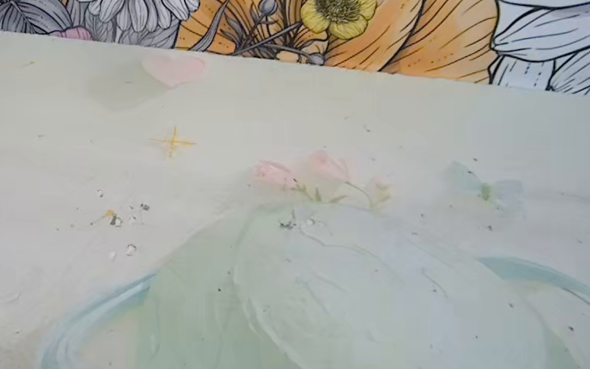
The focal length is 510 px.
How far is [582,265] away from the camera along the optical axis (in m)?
0.328

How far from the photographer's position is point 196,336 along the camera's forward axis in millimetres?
233

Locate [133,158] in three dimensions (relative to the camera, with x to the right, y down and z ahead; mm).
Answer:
(-105, -16, 316)

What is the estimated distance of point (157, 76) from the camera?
384 mm

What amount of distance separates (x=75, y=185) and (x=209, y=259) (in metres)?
0.095

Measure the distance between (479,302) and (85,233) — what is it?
20.4 centimetres

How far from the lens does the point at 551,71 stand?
485 mm

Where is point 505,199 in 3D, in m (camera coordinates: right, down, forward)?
(0.118, 0.008, 0.358)

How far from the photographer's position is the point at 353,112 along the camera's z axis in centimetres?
40.0

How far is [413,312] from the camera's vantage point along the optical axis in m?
0.276

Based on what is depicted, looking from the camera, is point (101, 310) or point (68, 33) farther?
point (68, 33)

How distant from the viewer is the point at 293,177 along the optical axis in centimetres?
33.3

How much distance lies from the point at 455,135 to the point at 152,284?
239 mm

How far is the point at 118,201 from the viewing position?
0.938 feet

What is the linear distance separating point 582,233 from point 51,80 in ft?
1.164

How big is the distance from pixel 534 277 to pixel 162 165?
210 millimetres

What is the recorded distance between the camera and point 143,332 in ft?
0.748

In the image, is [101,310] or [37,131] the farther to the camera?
[37,131]

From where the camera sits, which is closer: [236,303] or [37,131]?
[236,303]

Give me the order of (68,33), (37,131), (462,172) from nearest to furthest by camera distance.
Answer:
(37,131) → (462,172) → (68,33)

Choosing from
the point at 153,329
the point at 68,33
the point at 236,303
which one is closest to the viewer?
the point at 153,329

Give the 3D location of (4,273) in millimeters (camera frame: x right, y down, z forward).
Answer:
(-146, 43, 231)

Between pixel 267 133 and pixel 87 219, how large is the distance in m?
0.139
